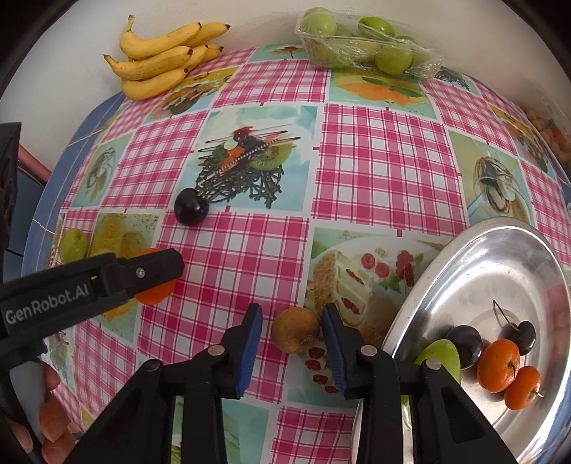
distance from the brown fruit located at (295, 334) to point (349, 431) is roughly 8 cm
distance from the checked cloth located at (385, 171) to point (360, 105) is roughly 8 cm
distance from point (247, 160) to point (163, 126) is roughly 15 cm
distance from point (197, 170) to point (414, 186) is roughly 18 cm
